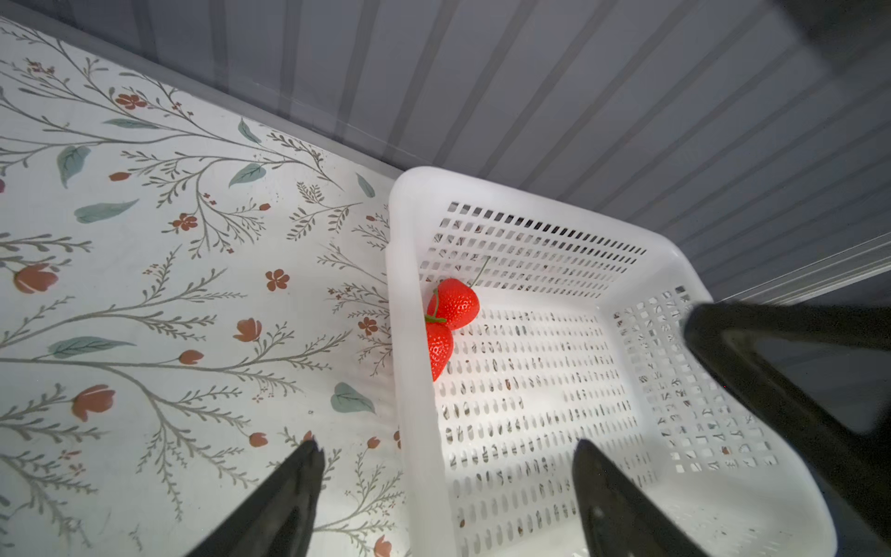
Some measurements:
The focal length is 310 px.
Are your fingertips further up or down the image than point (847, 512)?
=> Up
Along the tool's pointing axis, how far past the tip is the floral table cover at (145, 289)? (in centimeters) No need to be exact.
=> 11 centimeters
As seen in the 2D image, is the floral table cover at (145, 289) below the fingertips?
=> No
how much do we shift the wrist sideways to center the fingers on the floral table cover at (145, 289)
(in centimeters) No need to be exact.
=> Left: 18 centimeters
